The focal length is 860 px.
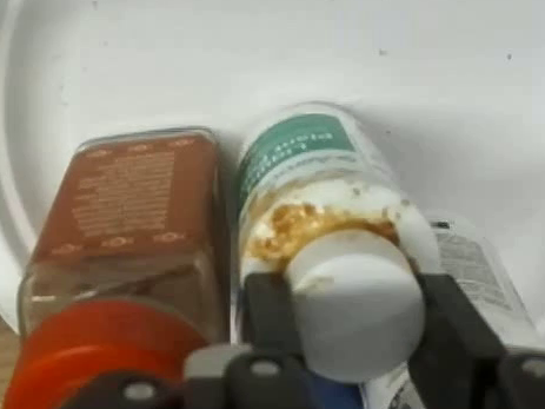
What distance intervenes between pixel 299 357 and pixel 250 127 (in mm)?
124

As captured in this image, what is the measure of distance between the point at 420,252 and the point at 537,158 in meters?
0.10

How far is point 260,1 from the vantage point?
23.3 centimetres

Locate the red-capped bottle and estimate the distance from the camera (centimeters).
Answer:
(124, 275), 17.7 centimeters

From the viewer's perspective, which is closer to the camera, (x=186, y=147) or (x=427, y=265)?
(x=427, y=265)

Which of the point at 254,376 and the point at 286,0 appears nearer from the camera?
the point at 254,376

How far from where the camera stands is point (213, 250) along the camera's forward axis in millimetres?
194

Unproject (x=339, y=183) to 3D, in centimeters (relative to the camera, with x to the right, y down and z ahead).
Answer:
(1.3, -0.4, 17.7)

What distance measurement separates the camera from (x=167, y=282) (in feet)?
0.58

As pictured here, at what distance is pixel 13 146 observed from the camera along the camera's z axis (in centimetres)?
23.8

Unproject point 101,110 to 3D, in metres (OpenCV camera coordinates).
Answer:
(-0.049, -0.027, 0.244)

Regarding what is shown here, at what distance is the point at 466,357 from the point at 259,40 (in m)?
0.12

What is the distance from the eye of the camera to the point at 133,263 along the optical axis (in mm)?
180

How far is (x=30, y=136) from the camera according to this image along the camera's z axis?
0.791 feet

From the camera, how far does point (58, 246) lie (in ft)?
0.62

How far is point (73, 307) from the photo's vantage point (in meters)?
0.17

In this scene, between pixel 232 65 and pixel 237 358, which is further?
pixel 232 65

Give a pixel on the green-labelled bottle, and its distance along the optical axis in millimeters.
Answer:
[330,216], 174 millimeters

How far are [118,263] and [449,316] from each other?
6.9cm
